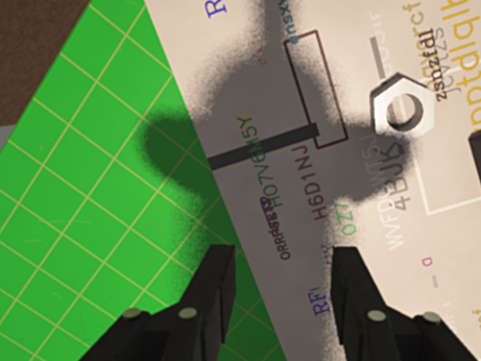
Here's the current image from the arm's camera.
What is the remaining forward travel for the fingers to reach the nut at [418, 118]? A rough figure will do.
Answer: 8 cm
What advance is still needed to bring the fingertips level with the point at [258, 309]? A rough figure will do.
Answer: 9 cm
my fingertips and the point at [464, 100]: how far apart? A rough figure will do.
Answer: 15 cm
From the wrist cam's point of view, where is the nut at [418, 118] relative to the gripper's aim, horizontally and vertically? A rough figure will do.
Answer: 8 cm right, 5 cm up
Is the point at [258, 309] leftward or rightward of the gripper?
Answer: left
